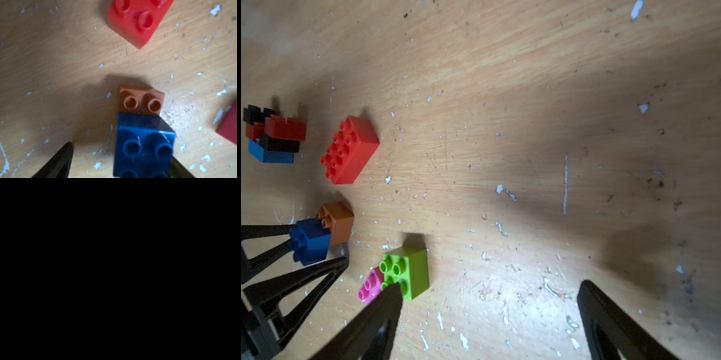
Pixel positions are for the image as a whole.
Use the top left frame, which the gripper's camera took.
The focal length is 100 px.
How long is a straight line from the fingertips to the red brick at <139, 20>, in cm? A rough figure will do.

around 10cm

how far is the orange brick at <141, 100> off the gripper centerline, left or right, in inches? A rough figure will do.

right: 1in

